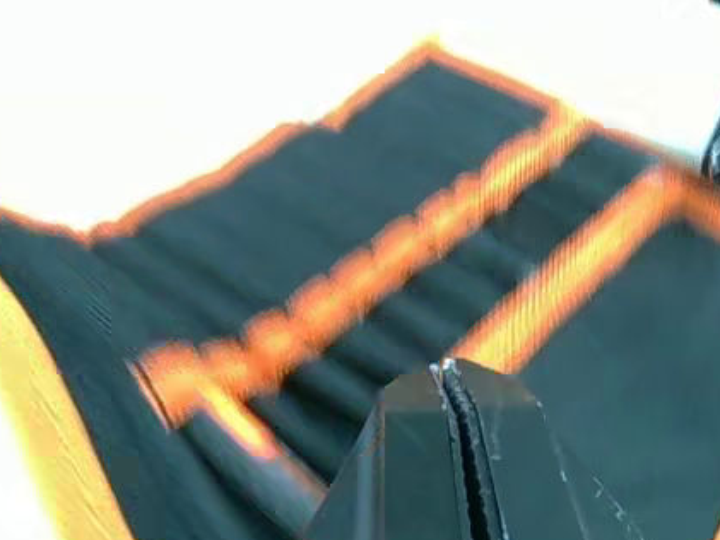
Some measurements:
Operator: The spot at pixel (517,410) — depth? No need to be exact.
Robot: Around 3 inches.
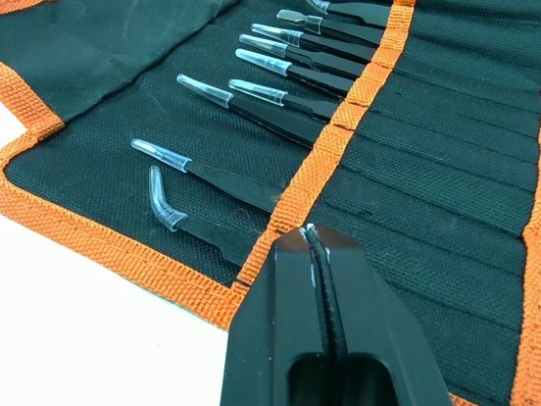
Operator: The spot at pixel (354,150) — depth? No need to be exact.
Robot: Around 5 inches.
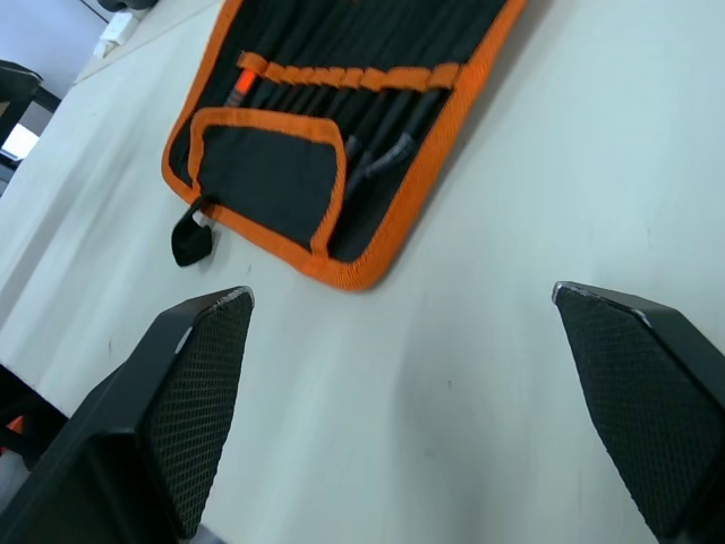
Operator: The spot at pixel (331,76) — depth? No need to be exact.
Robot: Around 9 inches.
